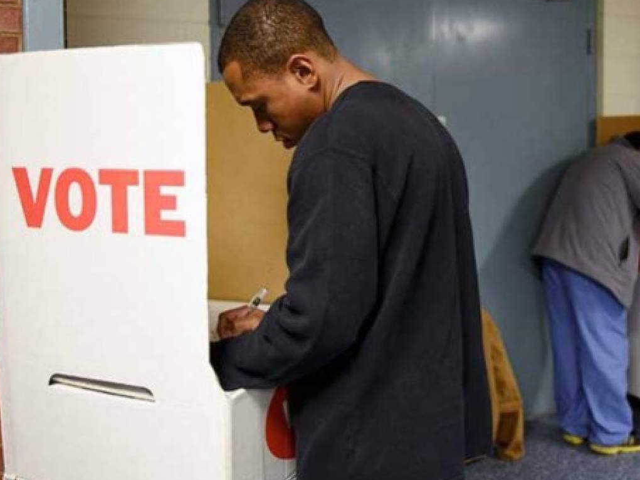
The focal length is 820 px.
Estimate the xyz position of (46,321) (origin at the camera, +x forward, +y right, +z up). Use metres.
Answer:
(1.35, -0.45, -0.13)

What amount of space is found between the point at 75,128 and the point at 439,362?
67 centimetres

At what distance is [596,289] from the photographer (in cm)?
322

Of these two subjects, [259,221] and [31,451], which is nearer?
[31,451]

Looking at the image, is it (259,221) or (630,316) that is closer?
(259,221)

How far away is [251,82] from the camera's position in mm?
1298

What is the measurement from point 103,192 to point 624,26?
10.6 ft

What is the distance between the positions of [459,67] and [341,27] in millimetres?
590

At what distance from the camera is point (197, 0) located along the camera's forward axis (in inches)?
106

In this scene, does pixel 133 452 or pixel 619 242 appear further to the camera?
pixel 619 242

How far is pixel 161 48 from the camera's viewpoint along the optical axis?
1.18 metres

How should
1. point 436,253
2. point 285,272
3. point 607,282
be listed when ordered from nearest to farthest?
point 436,253 < point 285,272 < point 607,282

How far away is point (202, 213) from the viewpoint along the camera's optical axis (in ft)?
3.90

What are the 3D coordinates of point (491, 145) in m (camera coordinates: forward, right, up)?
(3.43, 0.72, 0.40)

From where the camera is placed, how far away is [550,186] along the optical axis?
11.8 feet

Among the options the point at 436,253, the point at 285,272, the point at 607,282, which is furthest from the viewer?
the point at 607,282

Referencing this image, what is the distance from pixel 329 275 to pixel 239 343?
8.3 inches

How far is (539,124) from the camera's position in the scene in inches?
140

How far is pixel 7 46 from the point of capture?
193 centimetres

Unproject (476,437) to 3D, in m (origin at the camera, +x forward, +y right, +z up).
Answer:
(1.39, 0.27, -0.34)

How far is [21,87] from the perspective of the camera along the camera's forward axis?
1336 mm

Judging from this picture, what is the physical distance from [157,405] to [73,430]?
0.61ft

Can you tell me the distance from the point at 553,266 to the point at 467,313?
2101 mm
